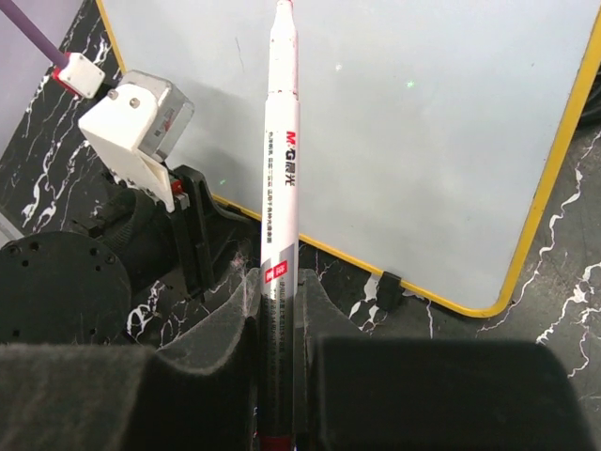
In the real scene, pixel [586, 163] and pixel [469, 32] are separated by 17.8 cm, point to point.
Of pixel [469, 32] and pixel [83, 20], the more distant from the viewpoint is pixel [83, 20].
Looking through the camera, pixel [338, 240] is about 30.1 cm away.
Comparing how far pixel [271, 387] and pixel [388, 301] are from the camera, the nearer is pixel [271, 387].
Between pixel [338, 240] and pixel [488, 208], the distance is 11.3 cm.
